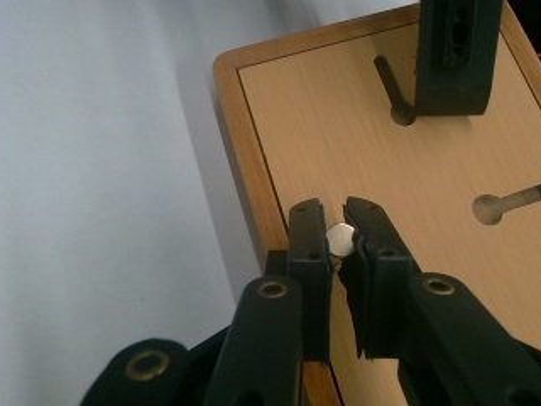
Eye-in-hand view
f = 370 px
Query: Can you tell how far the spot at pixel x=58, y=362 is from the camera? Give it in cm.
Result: 9.8 centimeters
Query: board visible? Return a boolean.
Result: true
